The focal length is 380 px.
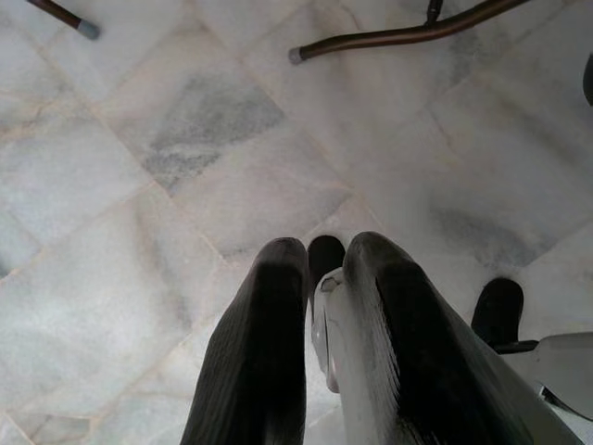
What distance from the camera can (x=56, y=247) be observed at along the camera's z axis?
66.0cm

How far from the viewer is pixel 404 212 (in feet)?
2.103

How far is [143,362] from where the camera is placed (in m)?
0.647

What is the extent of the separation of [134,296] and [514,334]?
0.624m

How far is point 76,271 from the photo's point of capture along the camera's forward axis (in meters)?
0.658

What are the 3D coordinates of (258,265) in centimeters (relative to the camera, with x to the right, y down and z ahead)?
(-0.9, 1.0, 8.3)

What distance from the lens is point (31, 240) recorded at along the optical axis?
66.2cm

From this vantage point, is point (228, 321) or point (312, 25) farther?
point (312, 25)

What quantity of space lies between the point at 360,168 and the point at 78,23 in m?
0.536

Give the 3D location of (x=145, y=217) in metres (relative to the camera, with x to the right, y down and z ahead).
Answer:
(-0.265, -0.008, 0.656)

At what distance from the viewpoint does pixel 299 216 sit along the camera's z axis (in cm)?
64.5

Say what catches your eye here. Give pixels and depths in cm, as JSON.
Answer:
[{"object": "tiled floor", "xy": [186, 185], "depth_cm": 65.4}]

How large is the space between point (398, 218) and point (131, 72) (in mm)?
528

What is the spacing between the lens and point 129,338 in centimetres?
65.0

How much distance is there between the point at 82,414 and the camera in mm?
648

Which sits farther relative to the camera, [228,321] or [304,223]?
[304,223]

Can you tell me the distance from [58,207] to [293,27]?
515 mm
